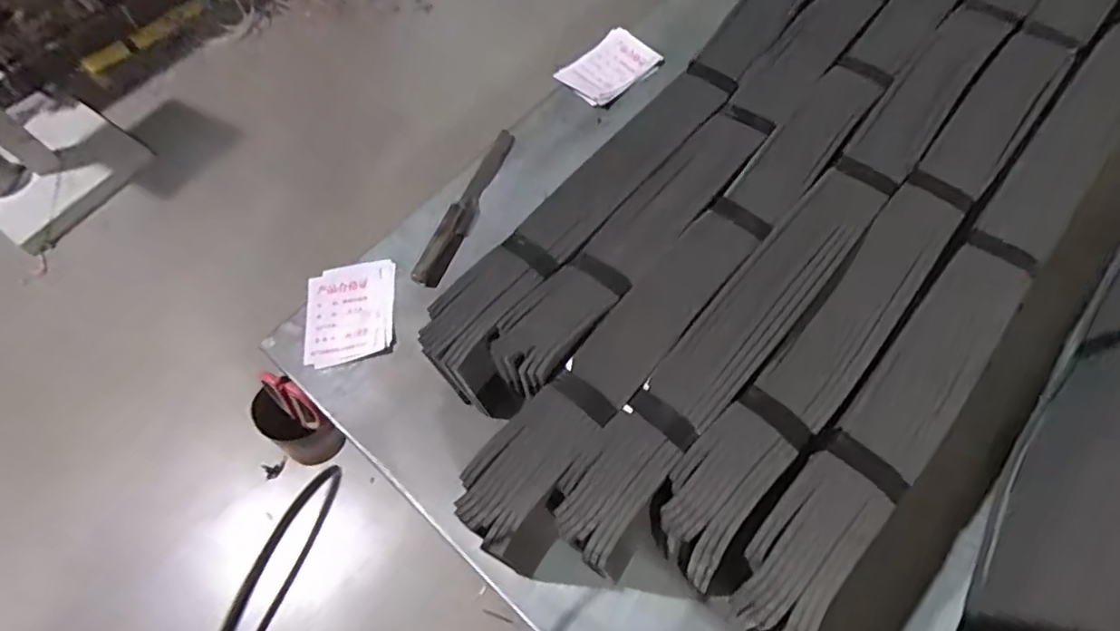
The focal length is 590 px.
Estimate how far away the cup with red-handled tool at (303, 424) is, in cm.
68.2
